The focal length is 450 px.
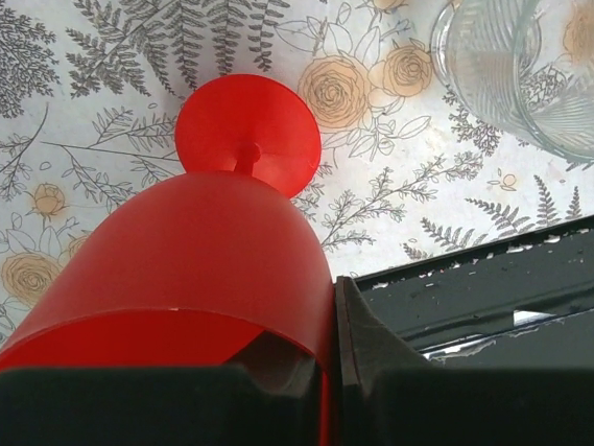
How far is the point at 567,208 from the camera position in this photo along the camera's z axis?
26.3cm

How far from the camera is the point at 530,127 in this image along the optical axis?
0.133 m

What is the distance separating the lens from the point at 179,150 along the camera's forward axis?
0.237 metres

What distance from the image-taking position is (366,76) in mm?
238

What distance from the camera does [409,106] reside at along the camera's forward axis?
243 mm

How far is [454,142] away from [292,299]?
0.186m

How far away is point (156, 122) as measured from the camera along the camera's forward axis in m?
0.251

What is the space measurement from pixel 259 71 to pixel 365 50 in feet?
0.186

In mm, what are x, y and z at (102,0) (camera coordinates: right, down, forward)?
(-94, -109, 228)

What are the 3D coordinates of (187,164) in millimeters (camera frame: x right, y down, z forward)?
(-56, -30, 239)

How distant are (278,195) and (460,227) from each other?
165 millimetres

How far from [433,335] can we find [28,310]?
0.868 feet

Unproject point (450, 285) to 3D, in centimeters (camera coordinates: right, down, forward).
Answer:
(10.1, 4.1, 28.5)

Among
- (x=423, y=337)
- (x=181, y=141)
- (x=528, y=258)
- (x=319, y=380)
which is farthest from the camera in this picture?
(x=423, y=337)

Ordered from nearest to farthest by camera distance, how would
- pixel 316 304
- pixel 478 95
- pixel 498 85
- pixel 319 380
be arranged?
pixel 319 380
pixel 316 304
pixel 498 85
pixel 478 95

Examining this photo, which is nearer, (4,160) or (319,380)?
(319,380)

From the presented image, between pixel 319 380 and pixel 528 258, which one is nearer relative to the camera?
pixel 319 380

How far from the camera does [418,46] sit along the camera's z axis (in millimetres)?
231

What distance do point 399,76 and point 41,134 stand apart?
0.196m

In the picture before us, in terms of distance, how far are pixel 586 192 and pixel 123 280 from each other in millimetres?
271

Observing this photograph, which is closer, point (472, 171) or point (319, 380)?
point (319, 380)

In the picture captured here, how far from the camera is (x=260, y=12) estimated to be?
228mm

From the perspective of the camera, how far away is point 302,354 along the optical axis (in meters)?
0.085
